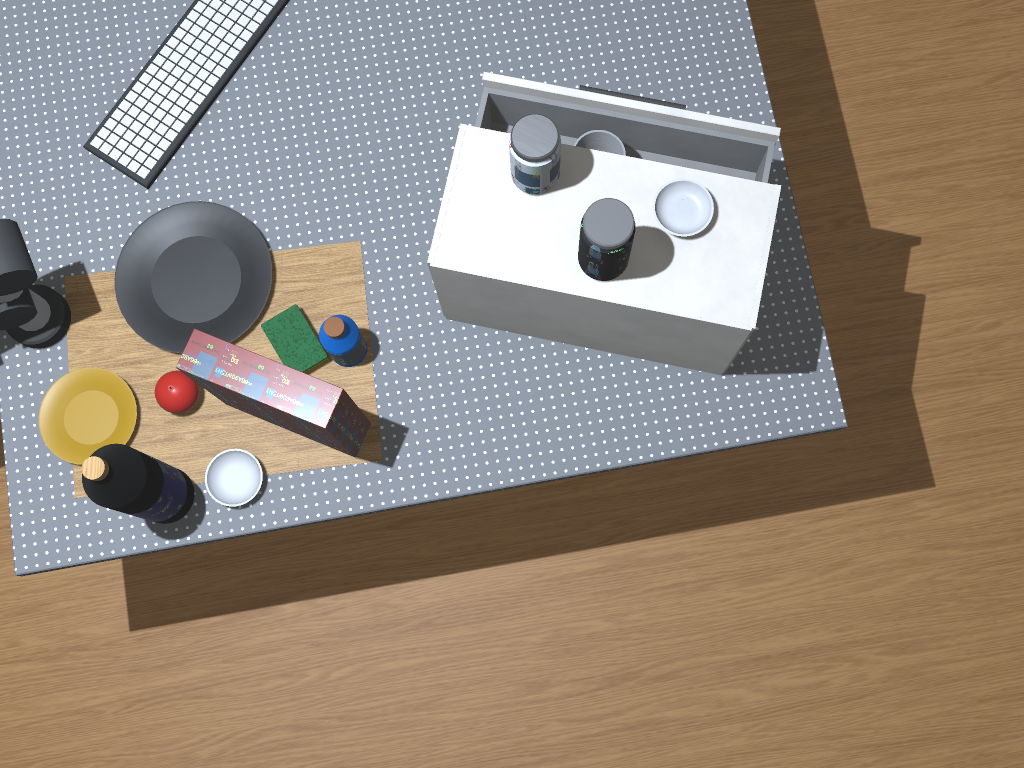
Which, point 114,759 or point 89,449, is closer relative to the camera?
point 89,449

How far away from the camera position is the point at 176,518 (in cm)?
185.3

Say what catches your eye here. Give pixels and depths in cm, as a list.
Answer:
- bowl [233, 477]: 187.6 cm

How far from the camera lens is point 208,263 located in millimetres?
1948

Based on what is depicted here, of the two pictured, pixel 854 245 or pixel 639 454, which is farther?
pixel 854 245

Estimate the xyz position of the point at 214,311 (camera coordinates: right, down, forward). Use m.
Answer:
(-0.471, -0.115, 1.931)

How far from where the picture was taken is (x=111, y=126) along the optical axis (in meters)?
1.99

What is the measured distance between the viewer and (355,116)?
2.00m

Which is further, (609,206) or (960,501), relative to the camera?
(960,501)

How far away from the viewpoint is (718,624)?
8.002ft

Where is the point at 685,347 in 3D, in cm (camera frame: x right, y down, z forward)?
(25.3, -5.3, 177.7)

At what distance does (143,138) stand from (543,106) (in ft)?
2.27

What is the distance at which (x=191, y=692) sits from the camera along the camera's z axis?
243.9cm

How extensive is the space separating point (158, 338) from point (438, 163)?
52.5 centimetres

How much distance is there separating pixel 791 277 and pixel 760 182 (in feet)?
0.99

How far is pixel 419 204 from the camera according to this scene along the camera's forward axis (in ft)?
6.44

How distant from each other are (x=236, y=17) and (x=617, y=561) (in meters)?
1.26

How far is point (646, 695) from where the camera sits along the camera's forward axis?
241.5 cm
